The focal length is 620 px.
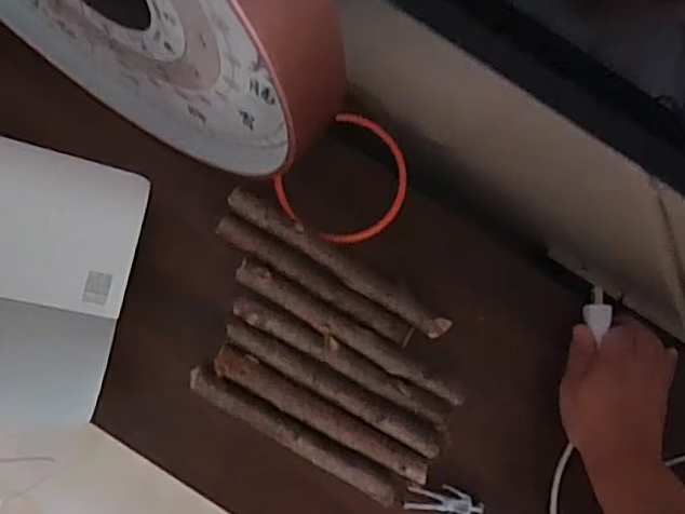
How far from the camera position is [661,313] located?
60.7 centimetres

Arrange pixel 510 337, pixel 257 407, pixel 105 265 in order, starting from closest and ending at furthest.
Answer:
pixel 105 265
pixel 257 407
pixel 510 337

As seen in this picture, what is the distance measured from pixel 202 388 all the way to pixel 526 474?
282 millimetres

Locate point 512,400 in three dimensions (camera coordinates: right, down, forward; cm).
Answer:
(14.8, 12.4, 53.7)

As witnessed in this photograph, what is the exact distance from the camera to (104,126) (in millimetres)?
507

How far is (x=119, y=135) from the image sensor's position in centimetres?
50.7

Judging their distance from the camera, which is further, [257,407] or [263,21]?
[257,407]

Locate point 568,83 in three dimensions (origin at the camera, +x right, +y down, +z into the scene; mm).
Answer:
(177, -136, 484)

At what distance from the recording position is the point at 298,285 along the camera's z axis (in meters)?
0.485

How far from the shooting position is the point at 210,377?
47.3 cm

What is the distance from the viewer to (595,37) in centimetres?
104.2

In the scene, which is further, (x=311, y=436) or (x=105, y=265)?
(x=311, y=436)

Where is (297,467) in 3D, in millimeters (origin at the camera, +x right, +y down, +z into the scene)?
(-38, 176, 518)

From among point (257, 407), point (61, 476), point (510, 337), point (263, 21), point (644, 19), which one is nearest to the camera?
point (263, 21)

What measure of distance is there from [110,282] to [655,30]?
0.986 metres

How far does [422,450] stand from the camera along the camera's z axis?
0.474m

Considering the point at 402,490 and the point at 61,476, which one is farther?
the point at 61,476

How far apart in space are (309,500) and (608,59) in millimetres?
905

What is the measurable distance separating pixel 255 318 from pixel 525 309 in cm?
23.5

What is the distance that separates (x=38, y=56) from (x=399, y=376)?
15.05 inches

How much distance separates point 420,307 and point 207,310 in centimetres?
17.8

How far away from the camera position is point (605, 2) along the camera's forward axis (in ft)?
3.307

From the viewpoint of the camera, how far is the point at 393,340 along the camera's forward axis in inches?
19.14
